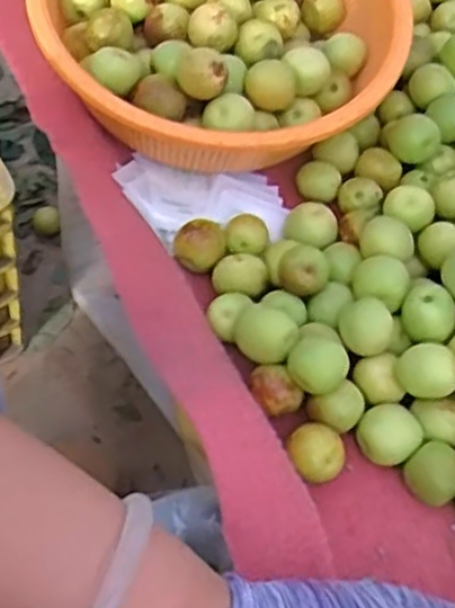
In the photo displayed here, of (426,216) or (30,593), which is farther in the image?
(426,216)

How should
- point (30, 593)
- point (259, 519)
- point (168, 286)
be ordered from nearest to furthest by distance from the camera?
point (30, 593) < point (259, 519) < point (168, 286)

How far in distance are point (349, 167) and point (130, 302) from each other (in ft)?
0.70

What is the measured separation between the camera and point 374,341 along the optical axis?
48.3 centimetres

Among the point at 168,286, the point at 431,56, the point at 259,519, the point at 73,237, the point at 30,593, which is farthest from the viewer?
the point at 73,237

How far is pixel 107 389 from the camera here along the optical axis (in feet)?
2.87

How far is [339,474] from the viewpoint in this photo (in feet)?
1.52

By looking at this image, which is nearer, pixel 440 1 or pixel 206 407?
pixel 206 407

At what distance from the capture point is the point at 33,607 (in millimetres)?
306

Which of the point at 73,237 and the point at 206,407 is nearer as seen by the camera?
the point at 206,407

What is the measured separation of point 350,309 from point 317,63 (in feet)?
0.59

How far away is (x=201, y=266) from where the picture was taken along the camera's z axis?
523mm

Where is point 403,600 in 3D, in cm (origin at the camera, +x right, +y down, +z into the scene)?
(7.9, 13.3, 37.8)

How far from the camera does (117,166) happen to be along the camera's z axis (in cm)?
54.3

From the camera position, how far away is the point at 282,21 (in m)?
0.56

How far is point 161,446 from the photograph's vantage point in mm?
847

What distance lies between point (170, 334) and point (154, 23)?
22.6 cm

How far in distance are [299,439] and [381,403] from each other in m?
0.06

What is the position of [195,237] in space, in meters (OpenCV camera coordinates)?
(-0.021, -0.043, 0.514)

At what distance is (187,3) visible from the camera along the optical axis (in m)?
0.56

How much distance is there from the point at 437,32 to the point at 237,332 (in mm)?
344

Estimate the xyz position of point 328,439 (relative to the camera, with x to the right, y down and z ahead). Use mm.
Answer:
(55, 74, 454)

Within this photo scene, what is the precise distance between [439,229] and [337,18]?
21.2cm
